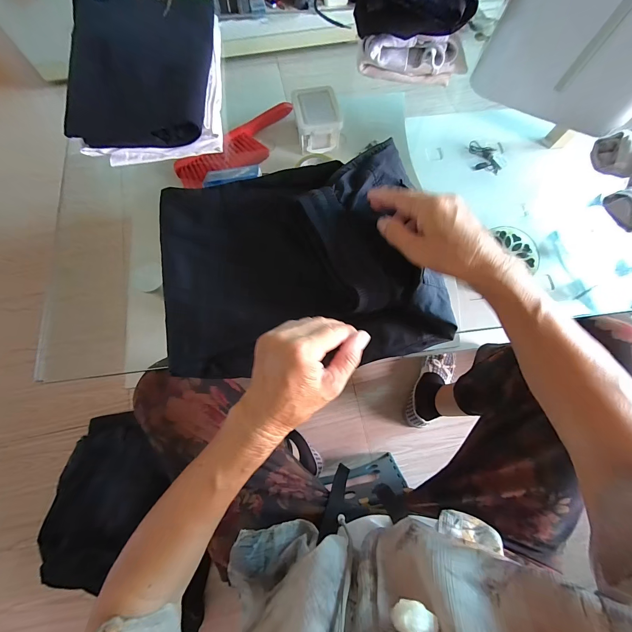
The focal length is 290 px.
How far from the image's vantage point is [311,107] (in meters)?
0.631

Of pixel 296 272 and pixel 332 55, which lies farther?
pixel 332 55

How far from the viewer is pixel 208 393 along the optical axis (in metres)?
0.401

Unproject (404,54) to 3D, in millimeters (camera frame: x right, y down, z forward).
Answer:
(140, -412, 454)

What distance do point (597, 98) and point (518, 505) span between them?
596 mm

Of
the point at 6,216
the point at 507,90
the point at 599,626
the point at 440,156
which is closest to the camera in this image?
the point at 599,626

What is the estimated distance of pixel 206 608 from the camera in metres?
0.648

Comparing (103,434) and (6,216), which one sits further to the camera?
(6,216)

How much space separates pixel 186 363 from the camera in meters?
0.345

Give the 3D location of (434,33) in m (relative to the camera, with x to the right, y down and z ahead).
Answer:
(0.174, -0.414, 0.423)

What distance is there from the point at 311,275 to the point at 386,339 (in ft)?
0.453

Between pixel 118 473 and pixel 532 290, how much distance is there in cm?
103.3

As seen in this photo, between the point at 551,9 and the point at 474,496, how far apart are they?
68.5 cm

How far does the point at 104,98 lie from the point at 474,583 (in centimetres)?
68.7

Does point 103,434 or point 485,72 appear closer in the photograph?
point 485,72

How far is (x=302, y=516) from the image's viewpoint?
399mm

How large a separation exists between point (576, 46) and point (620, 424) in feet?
1.662

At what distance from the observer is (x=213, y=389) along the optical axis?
40.7 cm

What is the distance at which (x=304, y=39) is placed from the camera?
1060 millimetres

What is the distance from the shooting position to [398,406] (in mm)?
788

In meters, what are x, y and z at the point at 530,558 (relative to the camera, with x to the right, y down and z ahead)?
(0.278, 0.314, 0.373)

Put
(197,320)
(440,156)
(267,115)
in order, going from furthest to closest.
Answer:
(440,156) → (267,115) → (197,320)

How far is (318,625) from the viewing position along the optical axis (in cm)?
21.7
